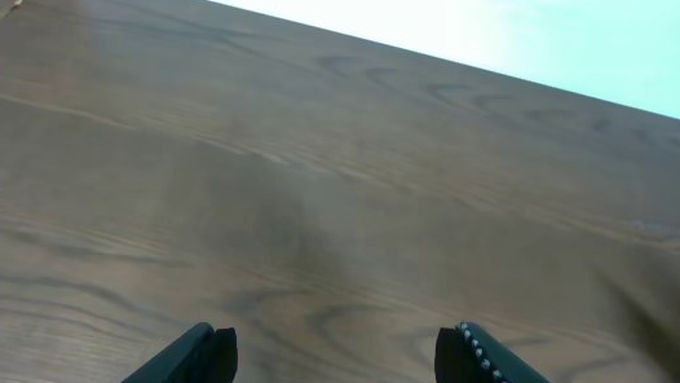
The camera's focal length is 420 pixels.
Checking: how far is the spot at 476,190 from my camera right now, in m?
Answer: Roughly 0.65m from the viewpoint.
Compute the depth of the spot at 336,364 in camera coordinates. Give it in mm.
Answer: It's roughly 461mm from the lens.
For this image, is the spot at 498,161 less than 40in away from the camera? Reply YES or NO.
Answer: YES
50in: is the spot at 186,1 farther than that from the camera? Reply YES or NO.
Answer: NO
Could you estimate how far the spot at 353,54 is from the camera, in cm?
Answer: The spot at 353,54 sits about 79cm away.
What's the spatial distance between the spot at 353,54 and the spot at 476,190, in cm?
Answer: I'd say 34cm.
